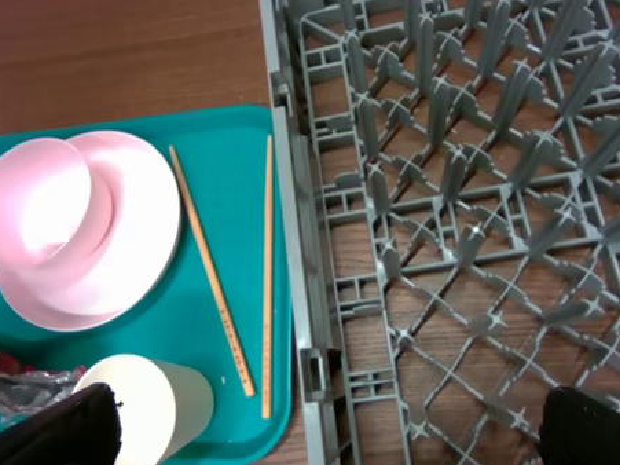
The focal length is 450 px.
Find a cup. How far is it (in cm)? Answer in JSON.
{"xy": [162, 391], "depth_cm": 27.7}
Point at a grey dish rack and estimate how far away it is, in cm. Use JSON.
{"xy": [542, 268], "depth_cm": 33.3}
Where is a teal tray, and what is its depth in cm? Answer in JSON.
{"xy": [169, 330], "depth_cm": 37.7}
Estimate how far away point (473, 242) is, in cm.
27.2
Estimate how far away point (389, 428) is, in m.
0.323
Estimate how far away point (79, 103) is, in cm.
46.5
